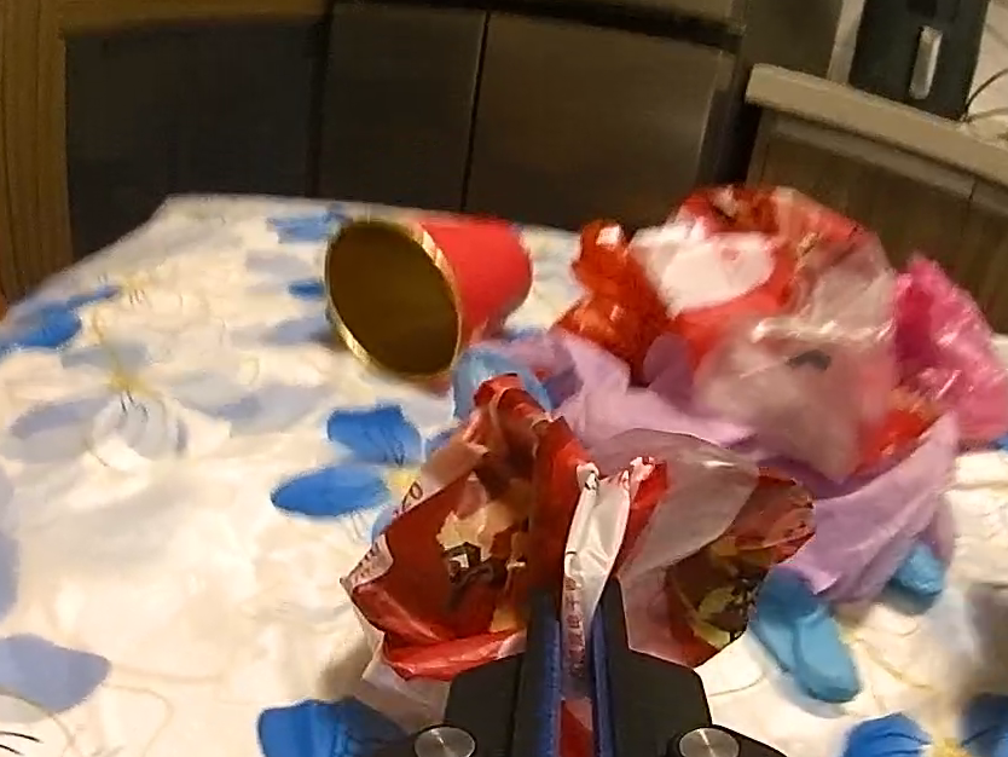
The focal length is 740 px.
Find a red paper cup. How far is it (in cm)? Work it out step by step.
Pixel: (413, 289)
Edges: (427, 217), (427, 381)
Size in the image = 381 - 217 = 164 px
True size ≈ 6.9 cm
Distance from the camera = focal length × true size / size in the image = 740 × 6.9 / 164 = 31.1 cm
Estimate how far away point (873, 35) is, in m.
1.078
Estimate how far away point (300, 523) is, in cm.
21.4
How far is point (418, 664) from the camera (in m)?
0.133
